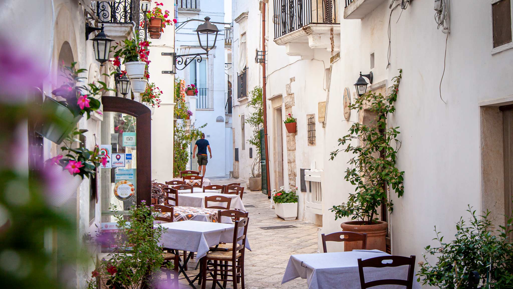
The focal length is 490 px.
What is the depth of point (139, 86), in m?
7.891
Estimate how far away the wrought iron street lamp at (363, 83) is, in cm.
660.9
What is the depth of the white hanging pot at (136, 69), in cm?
643.4
